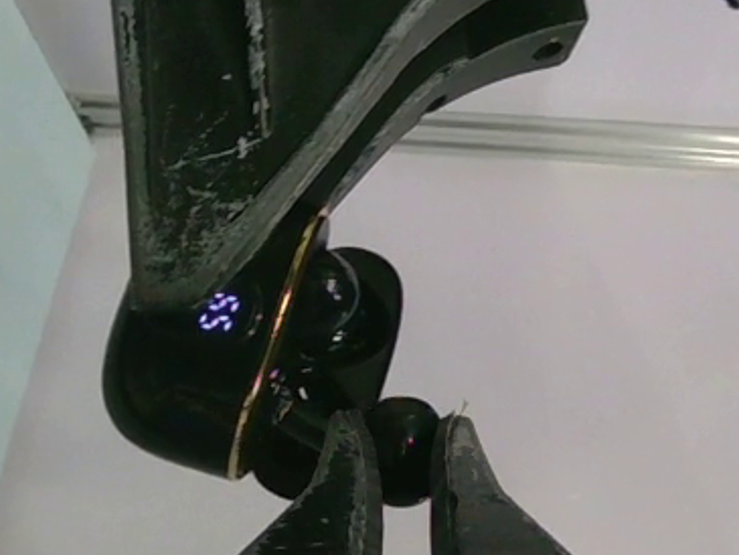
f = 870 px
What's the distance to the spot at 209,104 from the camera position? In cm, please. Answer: 16 centimeters
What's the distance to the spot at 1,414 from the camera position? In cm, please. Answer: 73 centimeters
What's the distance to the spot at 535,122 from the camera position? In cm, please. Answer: 88 centimeters
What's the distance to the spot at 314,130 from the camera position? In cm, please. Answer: 16 centimeters
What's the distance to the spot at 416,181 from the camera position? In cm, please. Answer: 87 centimeters
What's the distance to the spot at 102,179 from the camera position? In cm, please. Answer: 89 centimeters
